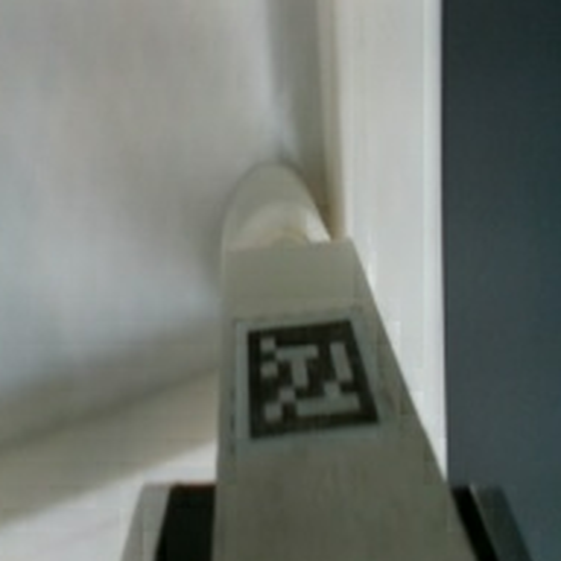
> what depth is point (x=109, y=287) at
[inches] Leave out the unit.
5.7
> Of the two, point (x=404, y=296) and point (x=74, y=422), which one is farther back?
point (x=74, y=422)
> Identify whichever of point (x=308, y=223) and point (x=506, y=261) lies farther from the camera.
point (x=506, y=261)
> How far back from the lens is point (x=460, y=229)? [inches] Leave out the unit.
6.3
